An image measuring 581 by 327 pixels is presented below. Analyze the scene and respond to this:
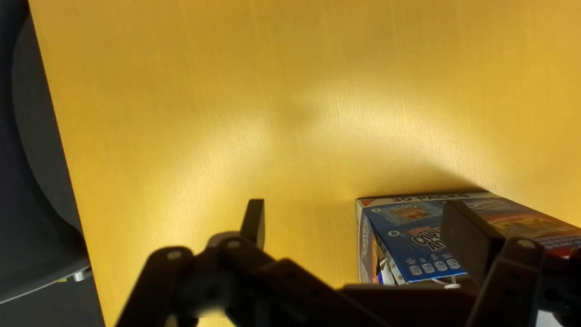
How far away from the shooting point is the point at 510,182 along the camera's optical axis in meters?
0.570

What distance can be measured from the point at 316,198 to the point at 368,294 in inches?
19.17

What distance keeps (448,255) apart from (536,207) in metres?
0.326

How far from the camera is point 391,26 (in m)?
0.514

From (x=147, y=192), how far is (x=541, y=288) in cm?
57.9

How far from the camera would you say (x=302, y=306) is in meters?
0.080

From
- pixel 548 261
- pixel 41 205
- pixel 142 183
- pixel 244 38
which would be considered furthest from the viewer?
pixel 41 205

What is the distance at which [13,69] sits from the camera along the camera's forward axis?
2.060 feet

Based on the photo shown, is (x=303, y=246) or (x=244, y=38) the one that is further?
(x=303, y=246)

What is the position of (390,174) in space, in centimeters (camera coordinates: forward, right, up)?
(57.0, 16.9, -1.5)

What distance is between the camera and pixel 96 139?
0.558 meters

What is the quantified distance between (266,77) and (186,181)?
0.223m

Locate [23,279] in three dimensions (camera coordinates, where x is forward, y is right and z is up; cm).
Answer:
(55.1, -44.2, -19.0)

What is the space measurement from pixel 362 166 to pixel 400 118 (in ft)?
0.328

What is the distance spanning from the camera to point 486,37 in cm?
51.6

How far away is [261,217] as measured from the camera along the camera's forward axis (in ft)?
0.443

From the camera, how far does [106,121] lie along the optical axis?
0.552 meters

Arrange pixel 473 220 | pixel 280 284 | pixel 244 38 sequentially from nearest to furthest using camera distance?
pixel 280 284 < pixel 473 220 < pixel 244 38

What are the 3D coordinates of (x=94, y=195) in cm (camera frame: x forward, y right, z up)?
(58.0, -34.3, -5.2)

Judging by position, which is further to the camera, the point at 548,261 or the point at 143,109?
the point at 143,109

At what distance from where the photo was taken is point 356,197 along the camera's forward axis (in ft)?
1.902

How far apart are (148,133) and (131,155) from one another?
0.049m

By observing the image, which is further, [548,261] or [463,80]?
[463,80]
